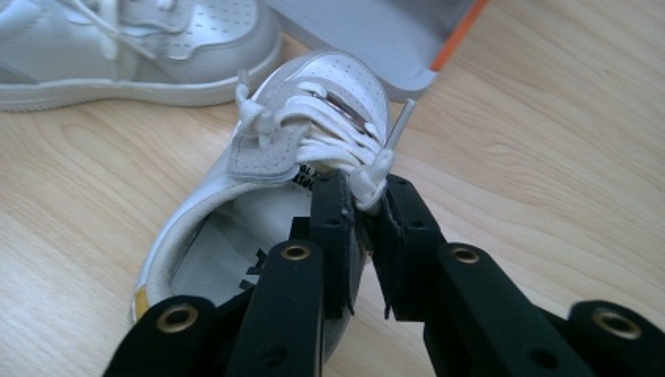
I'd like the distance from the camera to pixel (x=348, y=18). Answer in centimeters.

Looks like 23.2cm.

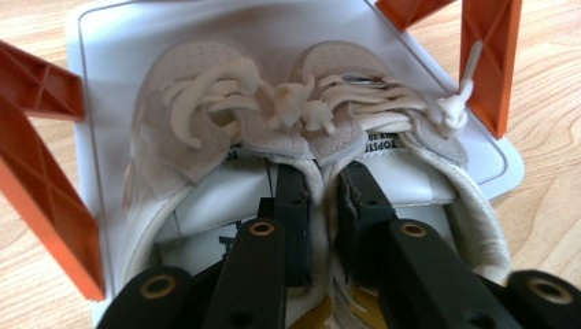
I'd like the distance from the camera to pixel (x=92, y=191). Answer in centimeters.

Looks like 16.0cm.

